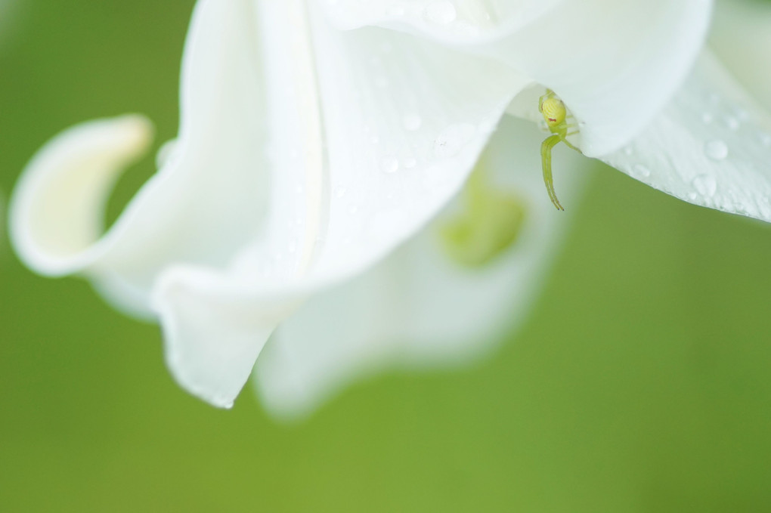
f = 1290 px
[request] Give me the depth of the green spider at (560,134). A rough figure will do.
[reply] approximately 6 inches
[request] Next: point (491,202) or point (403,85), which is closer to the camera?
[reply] point (403,85)
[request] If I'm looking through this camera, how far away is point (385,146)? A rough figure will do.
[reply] approximately 6 inches
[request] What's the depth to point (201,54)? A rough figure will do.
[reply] approximately 6 inches
